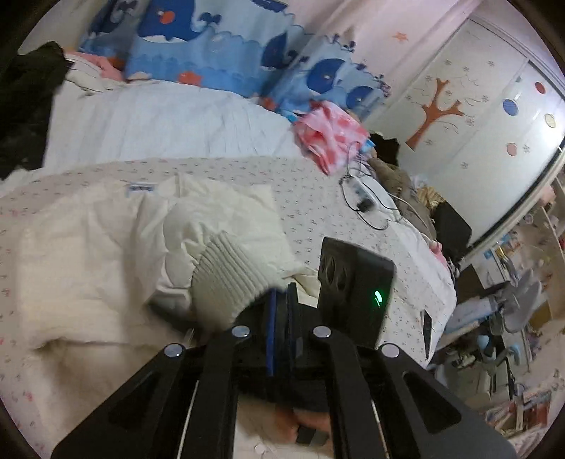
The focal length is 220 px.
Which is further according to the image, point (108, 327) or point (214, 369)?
point (108, 327)

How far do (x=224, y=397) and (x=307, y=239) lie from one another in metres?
0.447

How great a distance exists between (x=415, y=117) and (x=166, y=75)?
154.7 centimetres

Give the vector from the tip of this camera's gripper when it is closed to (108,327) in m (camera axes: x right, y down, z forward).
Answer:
(-0.211, 0.075, 0.048)

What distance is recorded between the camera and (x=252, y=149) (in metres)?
0.615

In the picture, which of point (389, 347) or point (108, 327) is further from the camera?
point (108, 327)

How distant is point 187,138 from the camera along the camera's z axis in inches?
19.19

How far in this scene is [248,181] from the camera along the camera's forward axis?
50.8 centimetres

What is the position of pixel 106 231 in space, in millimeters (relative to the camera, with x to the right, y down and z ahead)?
(-269, -8, 246)

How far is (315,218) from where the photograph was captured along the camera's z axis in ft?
1.840

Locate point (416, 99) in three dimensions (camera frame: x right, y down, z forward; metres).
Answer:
(0.972, -1.005, 1.128)

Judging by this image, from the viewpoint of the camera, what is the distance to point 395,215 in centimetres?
82.4

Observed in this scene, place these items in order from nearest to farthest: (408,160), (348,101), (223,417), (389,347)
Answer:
(223,417)
(389,347)
(348,101)
(408,160)

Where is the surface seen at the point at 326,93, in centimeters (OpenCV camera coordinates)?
(20.6, -68.6, 85.8)

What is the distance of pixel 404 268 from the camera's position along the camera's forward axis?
2.165 ft

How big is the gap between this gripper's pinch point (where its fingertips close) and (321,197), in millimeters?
554

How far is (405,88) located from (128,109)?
1.662m

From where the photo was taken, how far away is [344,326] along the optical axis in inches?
4.16

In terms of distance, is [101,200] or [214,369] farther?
[101,200]

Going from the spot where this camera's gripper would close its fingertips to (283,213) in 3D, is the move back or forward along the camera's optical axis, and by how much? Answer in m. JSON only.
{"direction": "forward", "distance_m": 0.366}

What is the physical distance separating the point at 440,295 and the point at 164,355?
94.5 centimetres

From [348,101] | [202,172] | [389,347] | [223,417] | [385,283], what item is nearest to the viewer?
[223,417]

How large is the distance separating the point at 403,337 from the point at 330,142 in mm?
717

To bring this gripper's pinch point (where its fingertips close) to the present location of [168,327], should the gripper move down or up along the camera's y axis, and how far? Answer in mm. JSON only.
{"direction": "down", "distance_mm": 79}

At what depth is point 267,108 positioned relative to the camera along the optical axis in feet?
2.702

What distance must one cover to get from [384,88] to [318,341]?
151.7cm

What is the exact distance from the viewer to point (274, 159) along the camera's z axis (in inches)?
25.42
